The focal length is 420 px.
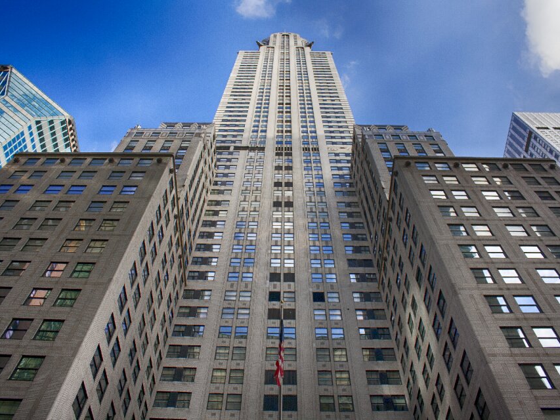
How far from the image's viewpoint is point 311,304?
185ft

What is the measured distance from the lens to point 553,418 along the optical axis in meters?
26.8

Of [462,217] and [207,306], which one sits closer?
[462,217]

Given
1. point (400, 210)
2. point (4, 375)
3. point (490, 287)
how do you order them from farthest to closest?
point (400, 210) → point (490, 287) → point (4, 375)

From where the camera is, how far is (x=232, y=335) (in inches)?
2054

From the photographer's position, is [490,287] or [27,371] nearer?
[27,371]

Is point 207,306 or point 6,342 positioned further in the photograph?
point 207,306

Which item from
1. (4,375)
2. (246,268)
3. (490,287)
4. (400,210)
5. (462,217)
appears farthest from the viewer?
(246,268)

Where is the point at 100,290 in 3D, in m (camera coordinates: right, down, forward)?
(-14.65, 6.57, 33.69)

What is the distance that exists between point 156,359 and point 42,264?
17.6 m

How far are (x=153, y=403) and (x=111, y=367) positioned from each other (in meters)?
13.0

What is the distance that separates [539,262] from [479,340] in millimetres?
12282

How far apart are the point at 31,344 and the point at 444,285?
1312 inches

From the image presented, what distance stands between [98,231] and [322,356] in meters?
29.2

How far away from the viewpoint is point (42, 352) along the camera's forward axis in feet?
95.4

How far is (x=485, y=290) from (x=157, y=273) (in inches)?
1306

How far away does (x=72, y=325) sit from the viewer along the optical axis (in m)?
30.9

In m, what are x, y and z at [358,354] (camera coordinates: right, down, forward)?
(9.48, 17.44, 50.34)

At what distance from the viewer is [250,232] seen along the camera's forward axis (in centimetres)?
6922

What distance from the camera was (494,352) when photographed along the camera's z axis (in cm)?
3004

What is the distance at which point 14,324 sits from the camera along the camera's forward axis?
31.2m

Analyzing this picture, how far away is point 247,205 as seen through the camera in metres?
75.8

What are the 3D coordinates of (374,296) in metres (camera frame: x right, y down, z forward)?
(13.14, 12.02, 58.20)
